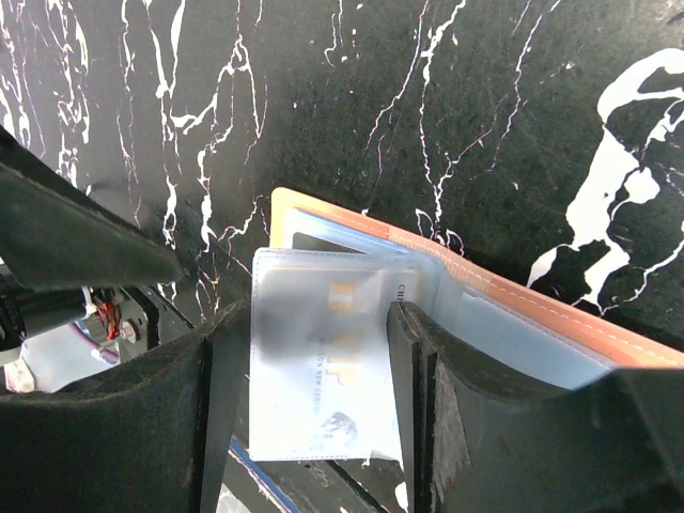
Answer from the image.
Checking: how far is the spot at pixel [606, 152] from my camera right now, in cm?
10.8 cm
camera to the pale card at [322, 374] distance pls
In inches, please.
6.1 in
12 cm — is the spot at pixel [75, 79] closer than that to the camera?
no
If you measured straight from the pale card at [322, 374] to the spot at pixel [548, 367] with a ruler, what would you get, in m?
0.076 m
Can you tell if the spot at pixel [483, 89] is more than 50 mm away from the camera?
yes
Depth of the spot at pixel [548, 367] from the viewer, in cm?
12.2 cm
